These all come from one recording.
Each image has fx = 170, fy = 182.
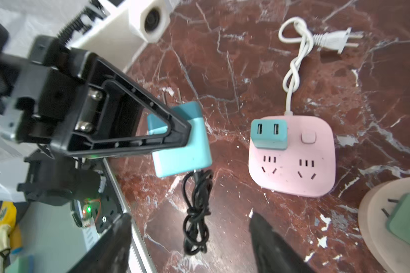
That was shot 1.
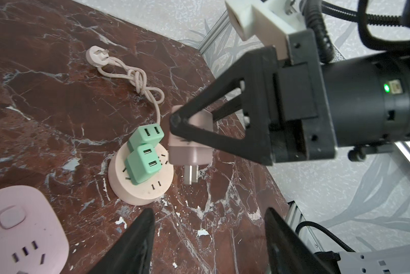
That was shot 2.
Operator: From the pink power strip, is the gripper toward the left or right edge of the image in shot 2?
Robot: right
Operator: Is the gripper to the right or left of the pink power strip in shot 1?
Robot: left
